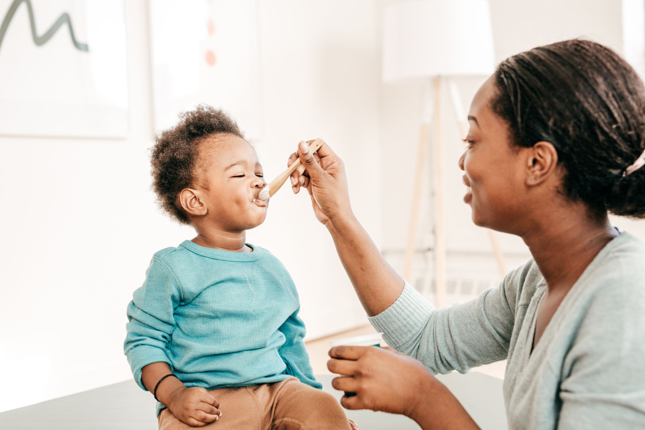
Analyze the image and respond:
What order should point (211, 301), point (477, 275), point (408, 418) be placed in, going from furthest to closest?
point (477, 275), point (408, 418), point (211, 301)

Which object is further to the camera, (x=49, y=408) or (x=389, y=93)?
(x=389, y=93)

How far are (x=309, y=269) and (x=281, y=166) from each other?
618 millimetres

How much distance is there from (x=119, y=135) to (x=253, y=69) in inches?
32.5

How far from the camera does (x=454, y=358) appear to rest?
1156 mm

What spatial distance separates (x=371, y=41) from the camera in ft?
12.3

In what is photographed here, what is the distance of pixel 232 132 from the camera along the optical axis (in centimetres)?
134

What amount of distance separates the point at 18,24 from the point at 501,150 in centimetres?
189

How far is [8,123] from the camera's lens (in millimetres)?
2080

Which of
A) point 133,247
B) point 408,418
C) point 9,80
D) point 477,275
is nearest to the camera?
point 408,418

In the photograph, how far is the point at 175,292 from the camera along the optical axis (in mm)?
1112

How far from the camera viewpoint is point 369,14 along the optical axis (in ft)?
12.3

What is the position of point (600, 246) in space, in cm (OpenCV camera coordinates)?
(39, 4, 84)

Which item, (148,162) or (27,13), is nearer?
(27,13)

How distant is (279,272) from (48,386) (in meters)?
1.47

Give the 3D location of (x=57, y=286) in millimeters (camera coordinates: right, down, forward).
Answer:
(-1011, 272, 2266)

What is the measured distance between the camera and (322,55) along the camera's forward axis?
3383 mm

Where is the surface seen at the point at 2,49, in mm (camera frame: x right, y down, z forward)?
(-1104, -572, 2051)

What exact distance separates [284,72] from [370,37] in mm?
864

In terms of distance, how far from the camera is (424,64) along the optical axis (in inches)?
113

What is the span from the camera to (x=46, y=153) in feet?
7.25

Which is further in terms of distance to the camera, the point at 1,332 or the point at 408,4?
the point at 408,4

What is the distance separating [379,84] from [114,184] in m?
1.97
